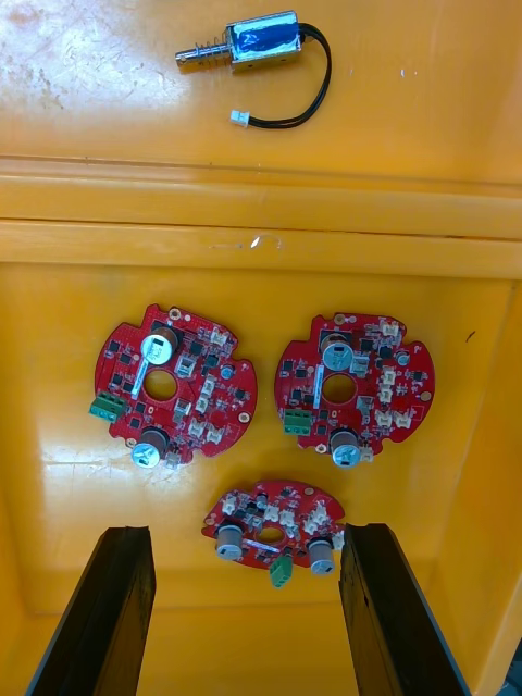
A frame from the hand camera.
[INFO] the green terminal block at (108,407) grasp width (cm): 1.7
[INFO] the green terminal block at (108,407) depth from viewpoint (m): 0.238
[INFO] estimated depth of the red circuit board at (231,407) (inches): 9.4
